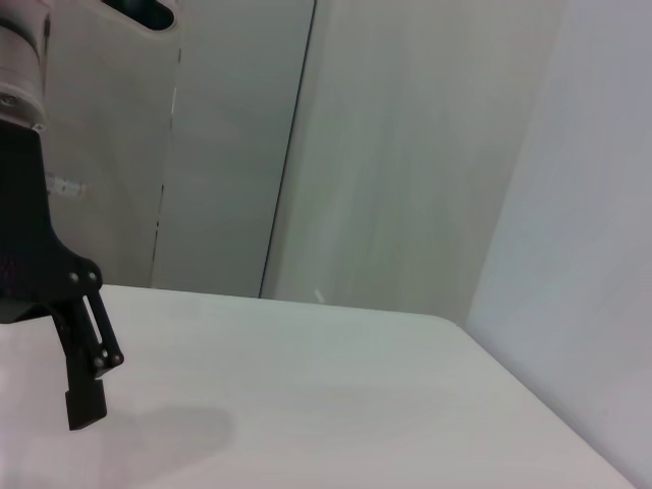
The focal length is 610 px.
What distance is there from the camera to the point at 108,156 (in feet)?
4.519

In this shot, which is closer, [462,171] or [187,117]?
[462,171]

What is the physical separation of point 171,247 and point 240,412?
106.9 cm

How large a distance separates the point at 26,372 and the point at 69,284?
0.247 m

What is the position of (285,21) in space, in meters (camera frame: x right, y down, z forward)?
(-0.106, -0.504, 1.390)

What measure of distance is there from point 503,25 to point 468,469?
62.9 centimetres

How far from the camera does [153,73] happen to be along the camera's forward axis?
1.345m

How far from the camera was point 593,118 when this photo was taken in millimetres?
567

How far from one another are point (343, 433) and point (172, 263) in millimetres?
1106

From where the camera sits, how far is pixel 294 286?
145.9cm

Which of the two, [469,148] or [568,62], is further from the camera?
[469,148]

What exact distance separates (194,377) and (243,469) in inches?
4.61

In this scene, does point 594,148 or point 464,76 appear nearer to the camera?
point 594,148

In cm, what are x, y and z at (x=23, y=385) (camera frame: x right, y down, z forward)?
(-22.5, 10.1, 45.4)

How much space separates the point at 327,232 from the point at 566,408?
2.602ft

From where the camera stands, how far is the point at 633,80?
0.530 m

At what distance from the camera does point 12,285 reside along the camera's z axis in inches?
9.74

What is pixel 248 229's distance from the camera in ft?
5.037

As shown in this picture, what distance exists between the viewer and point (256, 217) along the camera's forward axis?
5.016ft

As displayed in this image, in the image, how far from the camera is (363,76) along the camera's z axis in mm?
1213

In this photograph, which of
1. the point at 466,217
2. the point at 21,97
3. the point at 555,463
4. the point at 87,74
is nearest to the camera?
the point at 21,97

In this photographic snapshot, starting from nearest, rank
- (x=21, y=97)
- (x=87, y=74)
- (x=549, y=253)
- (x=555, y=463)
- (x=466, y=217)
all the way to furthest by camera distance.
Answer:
1. (x=21, y=97)
2. (x=555, y=463)
3. (x=549, y=253)
4. (x=466, y=217)
5. (x=87, y=74)

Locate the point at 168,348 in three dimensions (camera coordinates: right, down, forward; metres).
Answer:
(-0.147, 0.092, 0.553)
